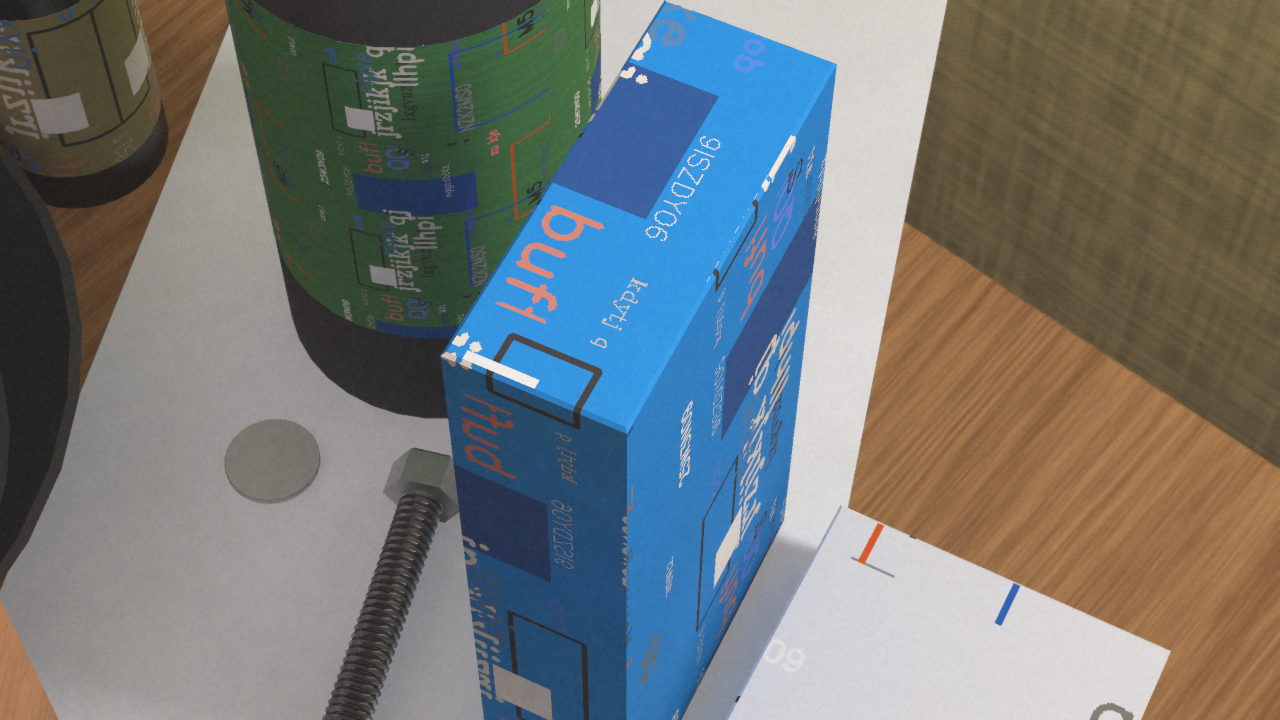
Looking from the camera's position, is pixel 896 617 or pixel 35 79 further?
pixel 35 79

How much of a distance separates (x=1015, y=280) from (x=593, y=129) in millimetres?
617

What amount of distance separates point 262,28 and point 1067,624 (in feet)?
0.787

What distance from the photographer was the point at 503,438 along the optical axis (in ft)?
1.488

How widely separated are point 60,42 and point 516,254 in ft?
0.762

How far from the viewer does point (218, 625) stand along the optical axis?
0.617 m

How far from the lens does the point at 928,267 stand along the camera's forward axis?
2.236 feet

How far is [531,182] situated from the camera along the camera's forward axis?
578mm

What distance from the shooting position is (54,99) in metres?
0.649

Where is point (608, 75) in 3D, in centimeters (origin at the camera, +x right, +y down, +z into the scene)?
(-0.9, -8.5, 71.6)

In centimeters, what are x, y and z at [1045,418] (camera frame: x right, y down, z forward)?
(11.0, 1.6, 65.5)

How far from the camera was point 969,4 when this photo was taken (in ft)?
3.117

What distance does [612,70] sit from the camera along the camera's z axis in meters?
0.717

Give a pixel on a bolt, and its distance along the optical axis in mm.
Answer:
(394,578), 609 mm

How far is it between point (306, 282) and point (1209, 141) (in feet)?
1.378

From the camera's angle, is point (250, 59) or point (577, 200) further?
point (250, 59)

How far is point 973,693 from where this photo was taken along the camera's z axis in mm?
579

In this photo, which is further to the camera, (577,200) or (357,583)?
(357,583)
